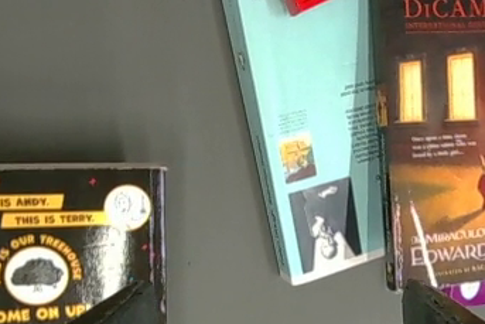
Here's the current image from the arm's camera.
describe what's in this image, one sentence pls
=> Several books lie on a plain grey surface, including a black one with yellow banners, a light teal one and a dark one with glowing windows on its cover, with dark gripper tips at the bottom edge.
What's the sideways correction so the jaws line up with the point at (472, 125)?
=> Lining my fingers up with the point at (472, 125) takes a sideways move of 12.2 centimetres to the right.
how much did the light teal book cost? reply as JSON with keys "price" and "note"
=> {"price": null, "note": "can't tell the price from the photo"}
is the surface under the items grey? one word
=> Yes
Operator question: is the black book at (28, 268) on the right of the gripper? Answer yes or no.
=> No.
